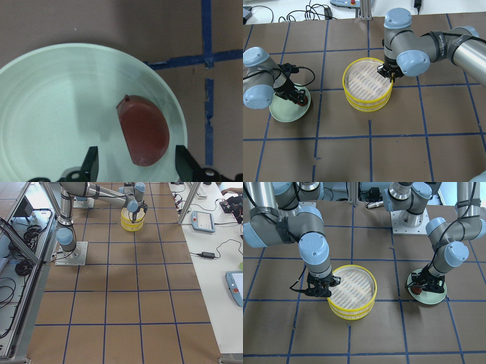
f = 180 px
distance from pixel [99, 164] to the dark reddish-brown bun located at [144, 130] is roughly 76 mm
Between the dark reddish-brown bun located at [144, 130] and pixel [174, 166], the one that comes first in depth is the dark reddish-brown bun located at [144, 130].
Pixel [95, 85] lies at roughly 170 mm from the camera.
